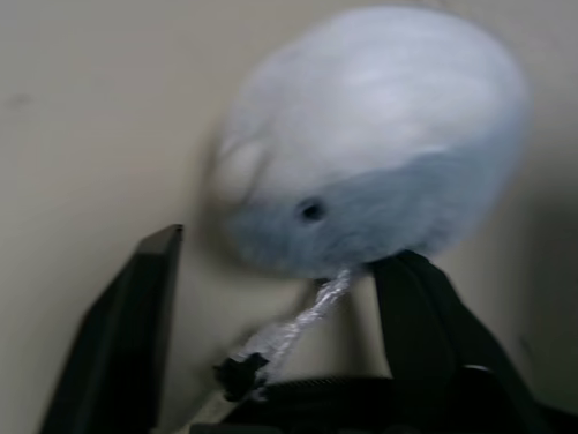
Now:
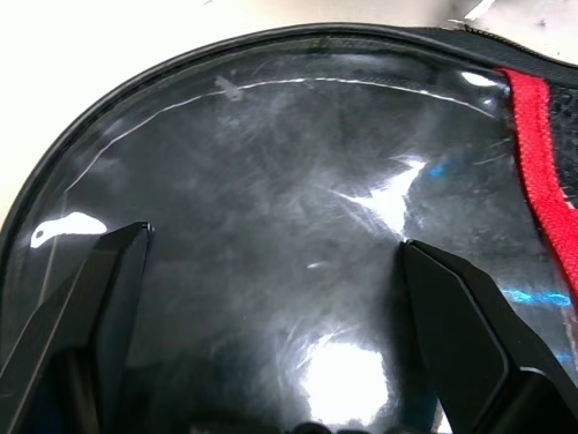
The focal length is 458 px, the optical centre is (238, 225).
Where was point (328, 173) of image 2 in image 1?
out of view
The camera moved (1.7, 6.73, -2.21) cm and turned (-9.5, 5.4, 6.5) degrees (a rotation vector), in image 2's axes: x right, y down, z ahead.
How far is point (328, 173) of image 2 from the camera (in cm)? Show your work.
Same point in image 1: out of view, so can't triangulate
Estimated depth ≈ 13.9 cm
